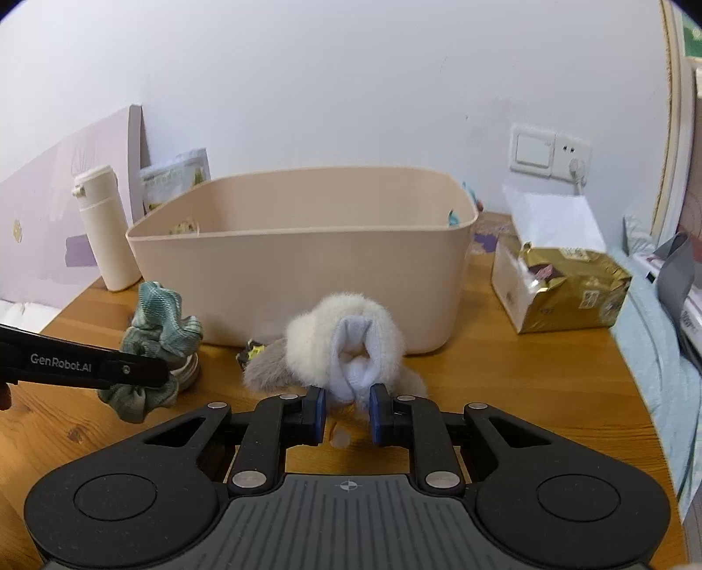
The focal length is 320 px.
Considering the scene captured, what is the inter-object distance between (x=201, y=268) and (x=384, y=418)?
18.2cm

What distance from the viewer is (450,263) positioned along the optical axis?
207 millimetres

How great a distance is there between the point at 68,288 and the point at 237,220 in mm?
810

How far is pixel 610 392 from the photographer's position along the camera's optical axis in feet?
0.689

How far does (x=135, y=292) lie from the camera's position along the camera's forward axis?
391mm

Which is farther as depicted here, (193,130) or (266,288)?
(193,130)

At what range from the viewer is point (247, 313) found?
9.69 inches

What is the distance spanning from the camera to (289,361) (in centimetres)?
13.4

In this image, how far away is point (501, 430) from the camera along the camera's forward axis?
3.15 inches

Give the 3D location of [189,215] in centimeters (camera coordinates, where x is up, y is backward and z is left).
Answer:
(10.9, -34.0, 18.3)

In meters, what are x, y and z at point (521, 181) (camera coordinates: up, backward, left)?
(0.241, -0.524, -0.329)

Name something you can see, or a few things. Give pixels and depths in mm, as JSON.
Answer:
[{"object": "bin", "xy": [297, 281], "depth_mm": 218}, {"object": "gold bag", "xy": [566, 285], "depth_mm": 247}, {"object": "scrunchie", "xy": [157, 337], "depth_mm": 191}]

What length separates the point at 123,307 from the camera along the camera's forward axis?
0.360 metres

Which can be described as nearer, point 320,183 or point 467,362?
point 467,362

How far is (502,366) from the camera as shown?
0.253m

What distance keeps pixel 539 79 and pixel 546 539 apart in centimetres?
65.6

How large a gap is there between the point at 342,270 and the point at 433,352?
117 millimetres

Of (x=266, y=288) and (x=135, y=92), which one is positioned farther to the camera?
(x=135, y=92)
